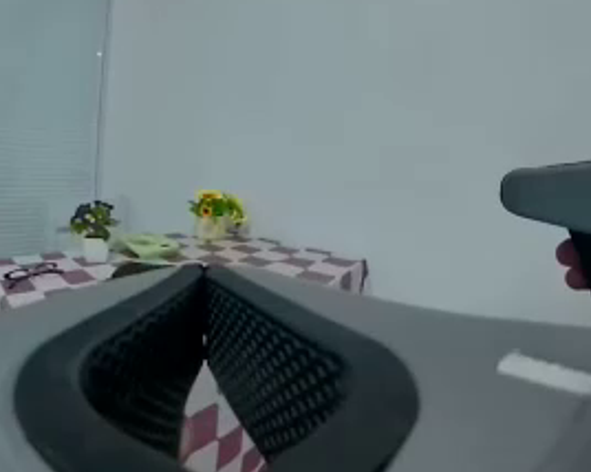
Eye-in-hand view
Question: Is the small green plant at x=93, y=217 farther from the camera than the spot at x=444, y=208, or is it the other way around?
Answer: The spot at x=444, y=208

Question: Please report the distance between the lens and the spot at x=364, y=144.
Answer: About 91.3 centimetres

Question: How far from the camera would you say the spot at x=9, y=237 is?
Answer: About 96.6 centimetres

Question: Taking the spot at x=320, y=201 as the closer one, how much farther is the spot at x=195, y=164?
Answer: About 22.0 centimetres

Question: distance from camera to the spot at x=135, y=29?
Answer: About 116.3 centimetres

Question: What distance is the spot at x=303, y=84 from the camera at?
Answer: About 96.1 centimetres

